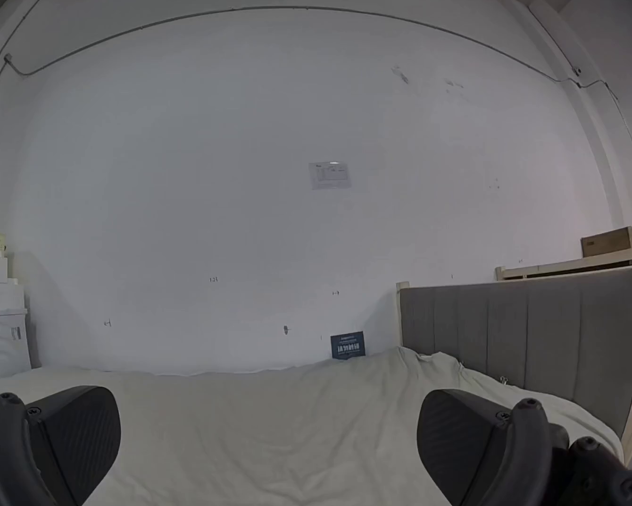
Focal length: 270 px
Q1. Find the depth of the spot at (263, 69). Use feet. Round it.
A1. Roughly 5 ft.

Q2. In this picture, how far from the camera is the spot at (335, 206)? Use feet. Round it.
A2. Close to 5 ft.

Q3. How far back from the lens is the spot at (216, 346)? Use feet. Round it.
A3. Looks like 4 ft.

